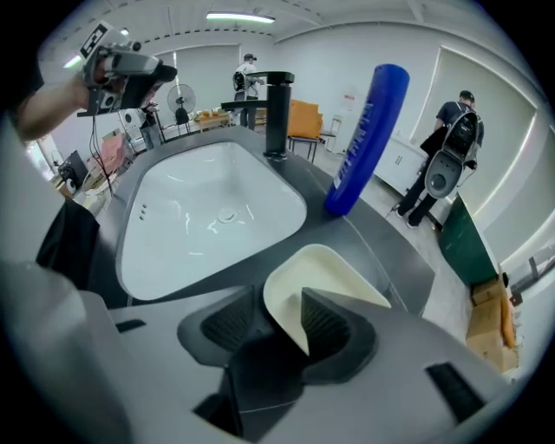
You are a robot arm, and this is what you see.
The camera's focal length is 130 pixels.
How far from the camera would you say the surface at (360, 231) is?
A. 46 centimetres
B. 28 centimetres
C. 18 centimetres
C.
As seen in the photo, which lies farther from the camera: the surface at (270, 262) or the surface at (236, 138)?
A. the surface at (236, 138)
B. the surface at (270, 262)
A.
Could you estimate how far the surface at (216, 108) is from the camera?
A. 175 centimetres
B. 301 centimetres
B.
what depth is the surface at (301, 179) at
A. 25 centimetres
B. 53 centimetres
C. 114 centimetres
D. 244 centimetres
A.
